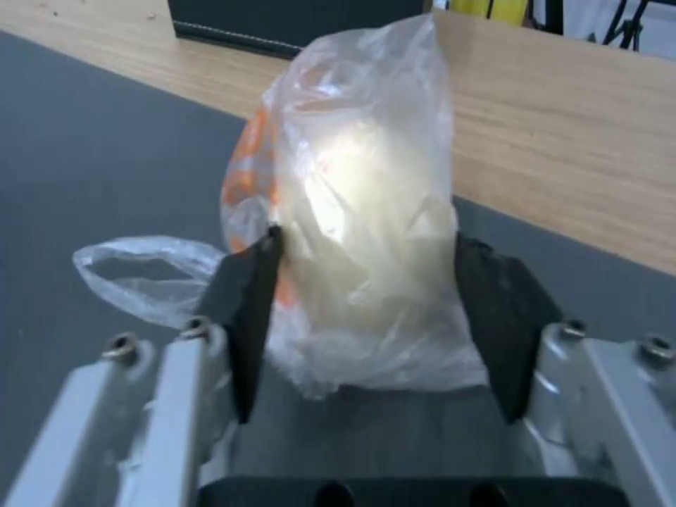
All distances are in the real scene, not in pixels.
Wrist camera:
Between the point at (398,441) and the point at (220,30), the distance is 10.3 in.
In this image, the depth of the point at (451,46) is roughly 10.6 in.
The camera sees the point at (161,85) at a depth of 9.0 in.
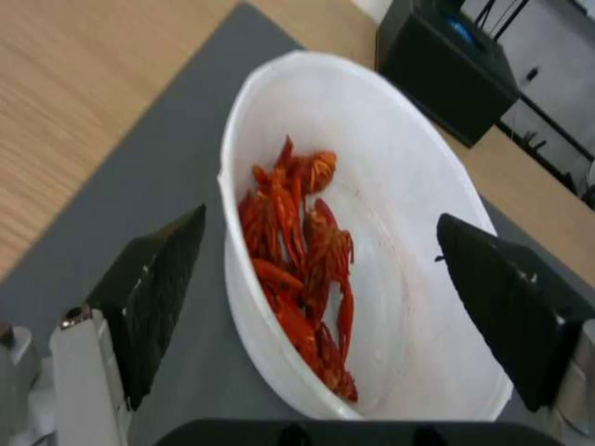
Between the point at (577,38) and the point at (528,308), the distance is 125.6 in.
In this image, the depth of the point at (528,308) is roughly 3.2 in.
The camera sees the point at (132,147) at a depth of 9.8 in.
